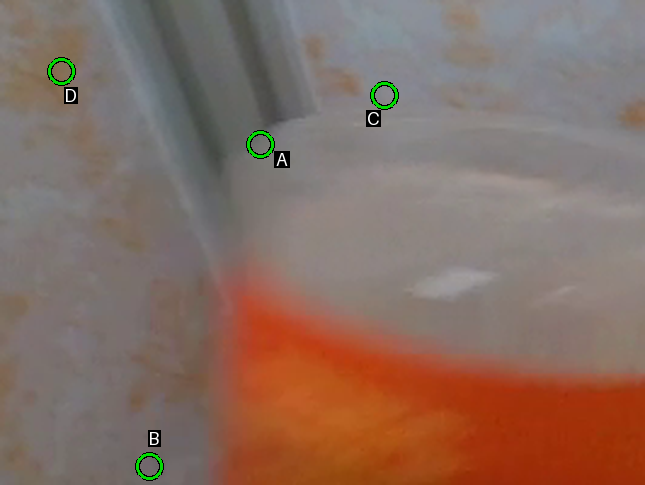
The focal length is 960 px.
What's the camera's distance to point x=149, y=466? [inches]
Around 12.6 inches

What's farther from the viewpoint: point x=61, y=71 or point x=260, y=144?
Point x=260, y=144

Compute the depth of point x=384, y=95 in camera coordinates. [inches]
Around 11.3 inches

